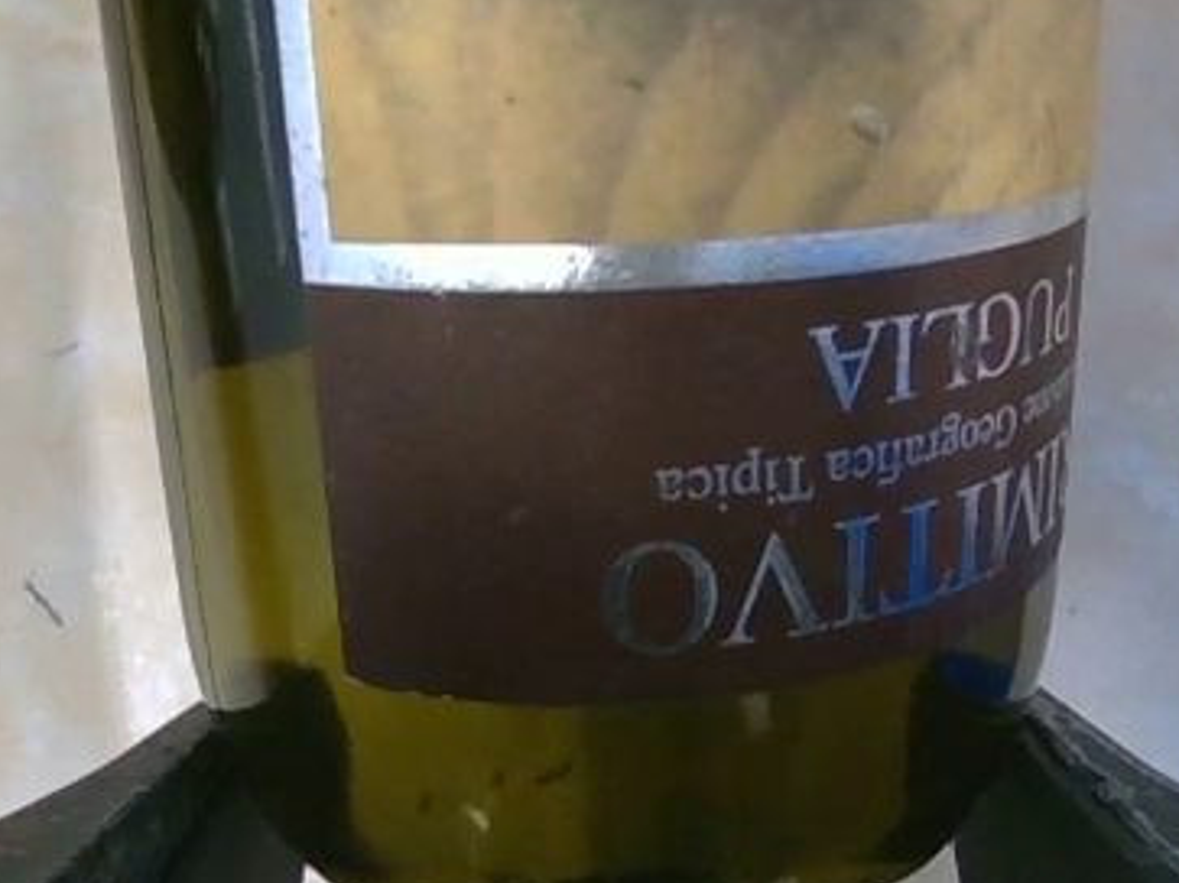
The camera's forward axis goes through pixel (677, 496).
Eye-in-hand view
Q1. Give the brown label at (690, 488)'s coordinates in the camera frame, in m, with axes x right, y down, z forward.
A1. [0.001, -0.001, 0.093]

